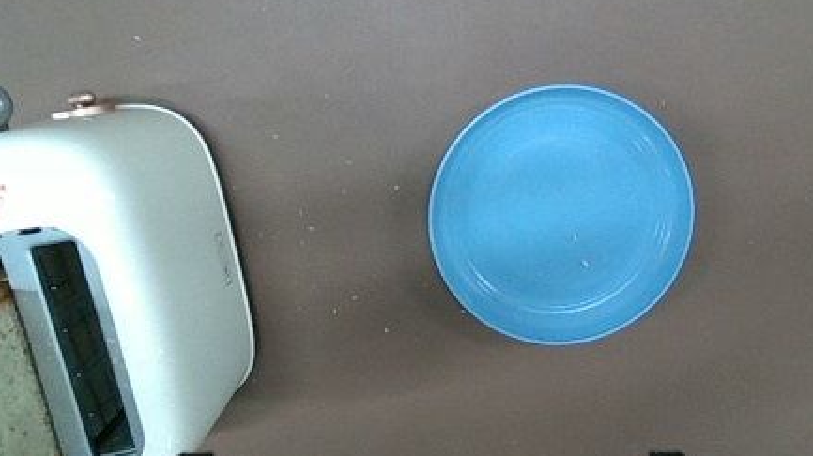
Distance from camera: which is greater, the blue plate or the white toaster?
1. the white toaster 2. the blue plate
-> 2.
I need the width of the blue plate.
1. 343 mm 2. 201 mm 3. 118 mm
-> 2.
